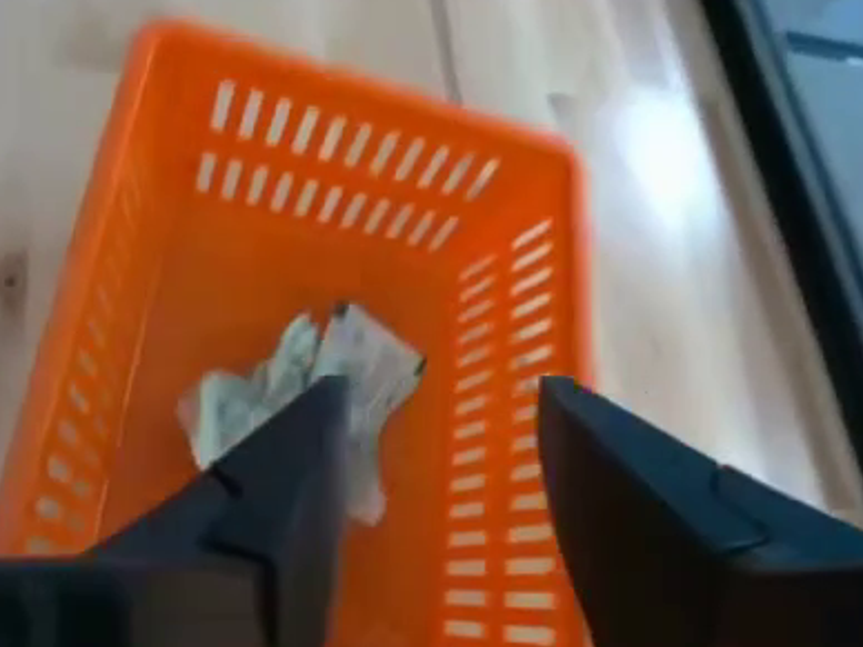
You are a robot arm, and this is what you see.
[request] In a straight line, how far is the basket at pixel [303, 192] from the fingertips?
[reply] 10.8 centimetres
